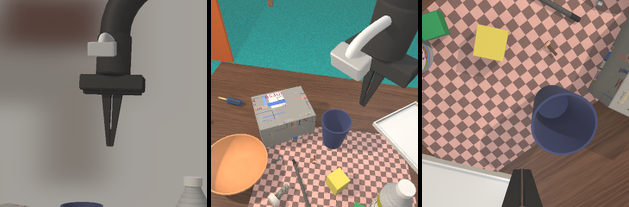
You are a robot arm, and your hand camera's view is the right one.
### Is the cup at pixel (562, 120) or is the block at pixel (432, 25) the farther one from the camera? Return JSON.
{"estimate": "cup"}

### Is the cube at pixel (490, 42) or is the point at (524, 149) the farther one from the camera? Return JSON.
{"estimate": "point at (524, 149)"}

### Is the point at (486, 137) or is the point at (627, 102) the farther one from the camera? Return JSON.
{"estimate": "point at (486, 137)"}

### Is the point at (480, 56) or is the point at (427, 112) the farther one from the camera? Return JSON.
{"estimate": "point at (427, 112)"}

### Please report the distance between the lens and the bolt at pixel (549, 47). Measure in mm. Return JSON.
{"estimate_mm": 343}

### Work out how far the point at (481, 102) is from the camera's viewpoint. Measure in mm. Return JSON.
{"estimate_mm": 370}

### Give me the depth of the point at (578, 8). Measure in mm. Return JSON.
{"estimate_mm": 337}

